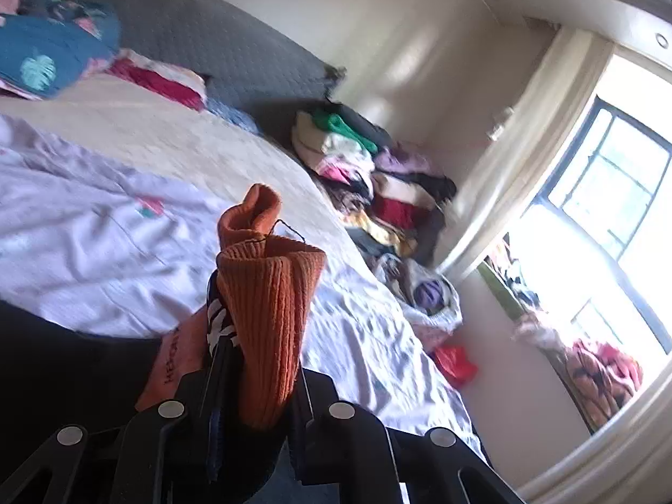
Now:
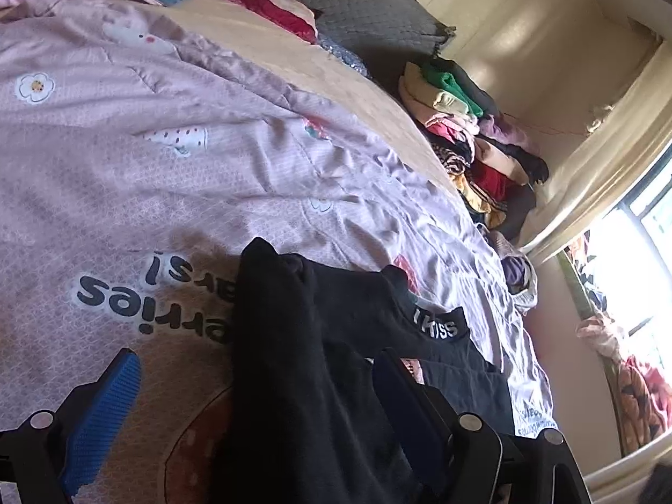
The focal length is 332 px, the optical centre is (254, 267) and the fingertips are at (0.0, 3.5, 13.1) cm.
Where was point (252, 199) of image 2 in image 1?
[56, 288]
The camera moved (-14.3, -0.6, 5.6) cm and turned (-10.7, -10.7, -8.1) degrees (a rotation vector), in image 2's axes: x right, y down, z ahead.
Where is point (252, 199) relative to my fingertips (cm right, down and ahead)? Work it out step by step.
In image 1: (56, 288)
Lens distortion: too large to triangulate
Depth by eye ≈ 27.1 cm
Right of the camera = (x - centre x) · depth / focal length = (252 - 254) · 27.1 / 332 = -0.2 cm
Down from the camera = (y - centre y) · depth / focal length = (199 - 267) · 27.1 / 332 = -5.6 cm
From the fingertips = (right, down, depth) - fingertips = (-0.2, -5.6, 27.1) - (0.0, 3.5, 13.1) = (-0.2, -9.1, 14.0) cm
Is that point where the fingertips would close? no
